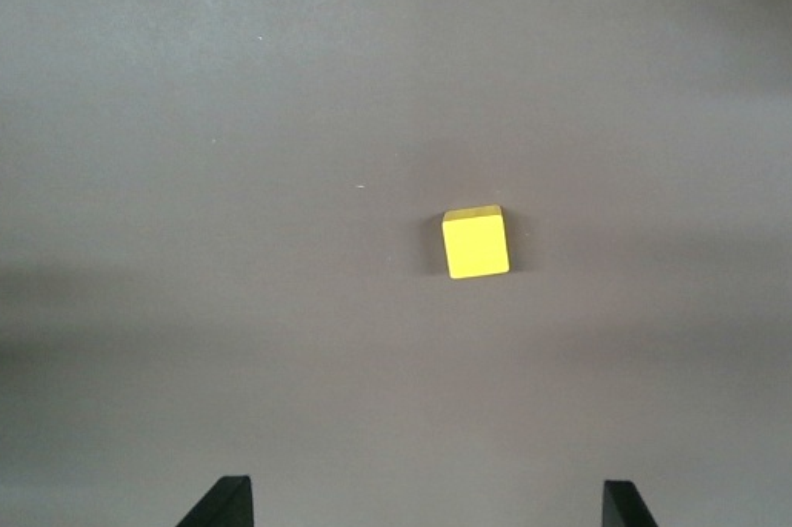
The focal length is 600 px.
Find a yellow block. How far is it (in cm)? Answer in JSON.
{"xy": [474, 234], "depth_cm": 48.4}
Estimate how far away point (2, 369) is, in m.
0.577
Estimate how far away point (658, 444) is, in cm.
59.4
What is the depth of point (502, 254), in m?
0.488
